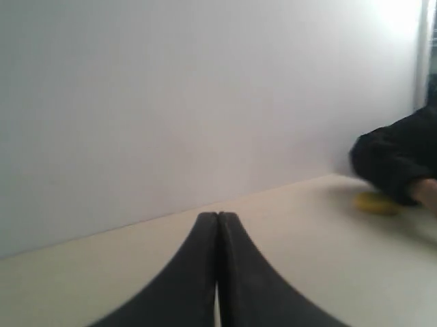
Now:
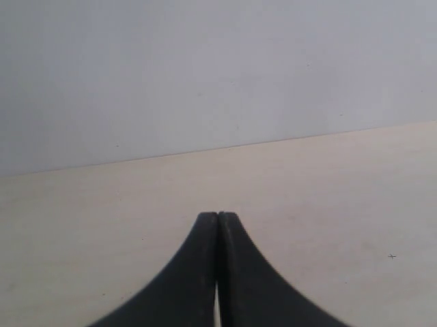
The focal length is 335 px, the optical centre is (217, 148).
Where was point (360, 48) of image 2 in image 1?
[216, 131]
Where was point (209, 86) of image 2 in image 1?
[74, 173]
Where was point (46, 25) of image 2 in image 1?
out of view
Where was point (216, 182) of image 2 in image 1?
[83, 279]
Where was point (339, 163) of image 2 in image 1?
hidden
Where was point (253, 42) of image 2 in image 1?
[118, 129]
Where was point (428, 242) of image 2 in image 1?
hidden
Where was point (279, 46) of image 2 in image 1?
[144, 132]
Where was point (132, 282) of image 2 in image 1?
out of view
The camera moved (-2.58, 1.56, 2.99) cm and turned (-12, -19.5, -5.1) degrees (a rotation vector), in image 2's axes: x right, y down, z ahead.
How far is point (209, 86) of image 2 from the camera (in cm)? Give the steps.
In image 1: (74, 173)
Lens distortion: small
With the camera's turn undone = (74, 173) rotated by (12, 19.5, 5.1) degrees = (197, 96)
Parallax in x = 197 − 209 = -12 px
Pixels from centre = 197 − 217 = -20 px
Depth = (focal length × move right − pixels from centre × move ahead) / parallax = (335 × (-2.58) − (-20) × 2.99) / (-12) = (-864.3 − (-59.8)) / (-12) = -804.5 / (-12) = 67.0 cm
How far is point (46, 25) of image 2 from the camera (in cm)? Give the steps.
In image 1: out of view, so can't triangulate
Depth ≈ 56.7 cm
